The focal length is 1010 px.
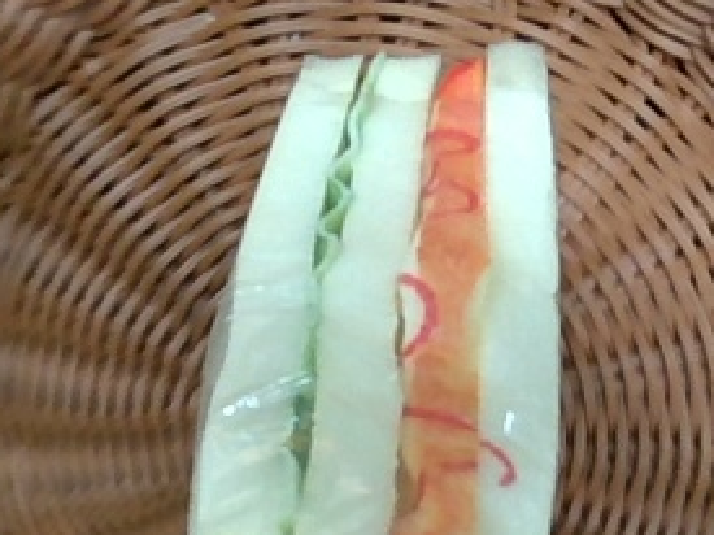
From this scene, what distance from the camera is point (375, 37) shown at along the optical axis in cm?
23.8

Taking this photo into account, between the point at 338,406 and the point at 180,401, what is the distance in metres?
0.122

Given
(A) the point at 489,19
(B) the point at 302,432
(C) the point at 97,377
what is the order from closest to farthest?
(B) the point at 302,432, (A) the point at 489,19, (C) the point at 97,377

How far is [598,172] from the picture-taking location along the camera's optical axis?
0.231 m

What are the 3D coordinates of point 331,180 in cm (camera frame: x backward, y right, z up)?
(-16.5, -0.4, 1.4)

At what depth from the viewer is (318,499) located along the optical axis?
13.5 centimetres

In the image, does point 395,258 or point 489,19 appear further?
point 489,19

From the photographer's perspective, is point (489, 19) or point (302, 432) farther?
point (489, 19)

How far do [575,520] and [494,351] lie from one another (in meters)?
0.113

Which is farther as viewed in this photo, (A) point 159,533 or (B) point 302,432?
(A) point 159,533

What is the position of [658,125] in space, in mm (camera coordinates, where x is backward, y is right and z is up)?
(-229, 69, 32)

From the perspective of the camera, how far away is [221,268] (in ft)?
0.810

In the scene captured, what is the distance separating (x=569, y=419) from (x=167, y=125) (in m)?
0.119

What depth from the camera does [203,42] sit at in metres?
0.245

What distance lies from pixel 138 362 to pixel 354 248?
118 millimetres

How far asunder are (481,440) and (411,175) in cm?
4.6

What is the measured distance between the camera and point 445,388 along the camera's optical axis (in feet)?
0.470

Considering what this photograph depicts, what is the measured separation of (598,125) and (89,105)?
4.75 inches

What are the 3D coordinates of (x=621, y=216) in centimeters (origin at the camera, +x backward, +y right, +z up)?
(-23.0, 6.1, 1.1)

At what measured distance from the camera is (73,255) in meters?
0.255

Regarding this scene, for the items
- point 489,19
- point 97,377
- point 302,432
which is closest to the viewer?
point 302,432

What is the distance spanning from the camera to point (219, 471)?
13.9cm

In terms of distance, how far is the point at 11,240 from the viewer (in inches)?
10.21
